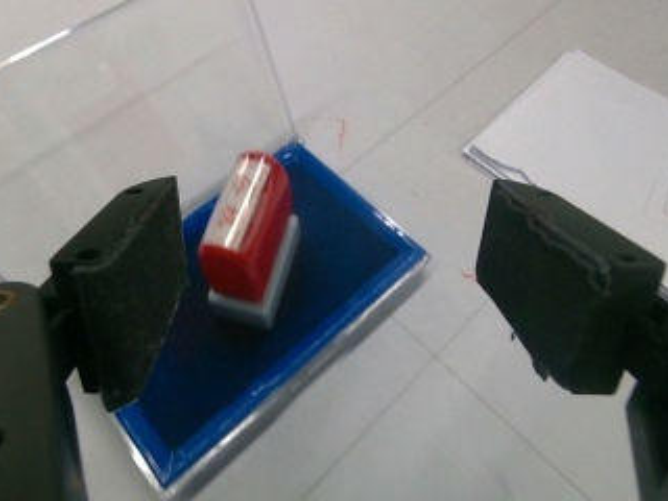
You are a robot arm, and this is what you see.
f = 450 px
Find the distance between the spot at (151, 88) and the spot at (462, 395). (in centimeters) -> about 19.2 centimeters
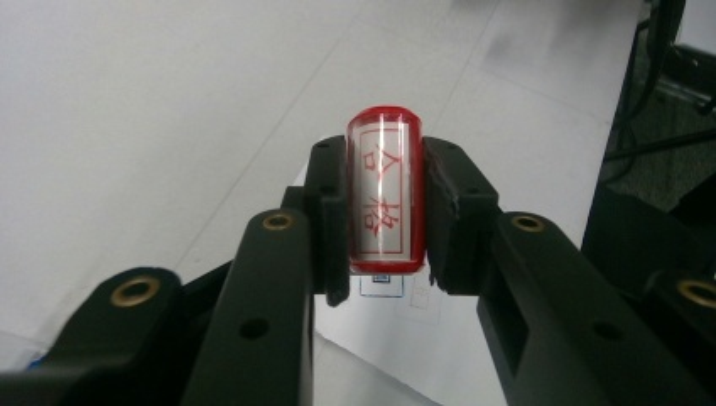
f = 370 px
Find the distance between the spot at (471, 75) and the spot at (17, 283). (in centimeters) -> about 30.3 centimeters
